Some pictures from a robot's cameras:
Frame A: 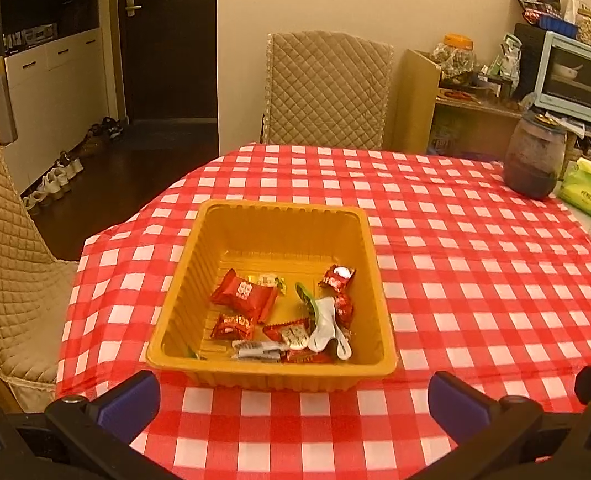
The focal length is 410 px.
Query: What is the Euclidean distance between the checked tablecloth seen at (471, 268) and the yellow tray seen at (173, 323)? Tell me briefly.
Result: ~0.415 m
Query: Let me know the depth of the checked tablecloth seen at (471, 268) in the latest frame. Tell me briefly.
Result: Somewhere near 0.555 m.
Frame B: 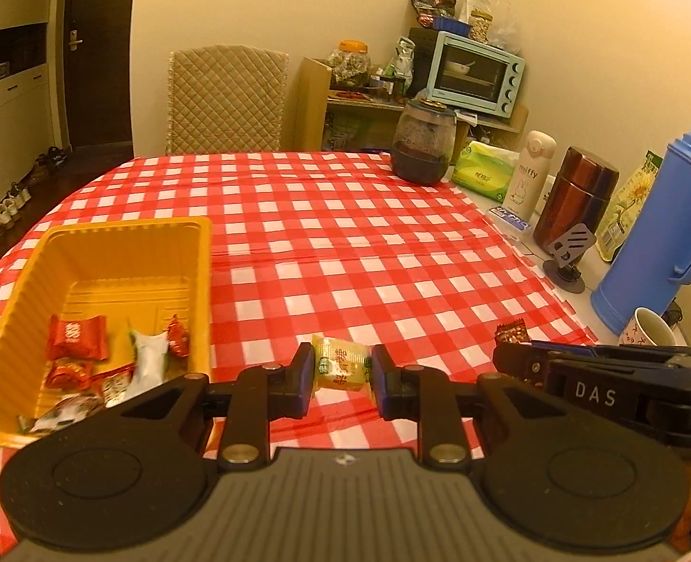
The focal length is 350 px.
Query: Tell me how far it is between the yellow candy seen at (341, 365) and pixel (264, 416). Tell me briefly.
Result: It comes to 0.067 m.
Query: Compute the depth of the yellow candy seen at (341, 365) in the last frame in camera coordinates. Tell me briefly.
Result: 0.140 m or so.
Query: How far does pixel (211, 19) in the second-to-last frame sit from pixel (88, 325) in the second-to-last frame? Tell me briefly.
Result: Around 2.950 m, point to point.
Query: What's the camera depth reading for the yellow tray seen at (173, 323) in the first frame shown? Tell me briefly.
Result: 0.369 m.
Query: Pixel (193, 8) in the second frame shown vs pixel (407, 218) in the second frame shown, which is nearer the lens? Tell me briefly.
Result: Pixel (407, 218) in the second frame shown.
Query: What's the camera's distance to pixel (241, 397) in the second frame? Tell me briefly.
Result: The depth is 0.083 m.
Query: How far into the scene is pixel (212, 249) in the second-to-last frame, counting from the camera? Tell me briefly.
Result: 0.519 m, roughly.
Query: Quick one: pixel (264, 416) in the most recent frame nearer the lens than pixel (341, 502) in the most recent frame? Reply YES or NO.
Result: NO
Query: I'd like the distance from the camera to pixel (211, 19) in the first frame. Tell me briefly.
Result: 2.773 m or so.
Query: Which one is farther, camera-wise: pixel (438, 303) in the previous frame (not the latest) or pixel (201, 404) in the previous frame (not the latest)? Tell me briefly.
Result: Looks like pixel (438, 303) in the previous frame (not the latest).
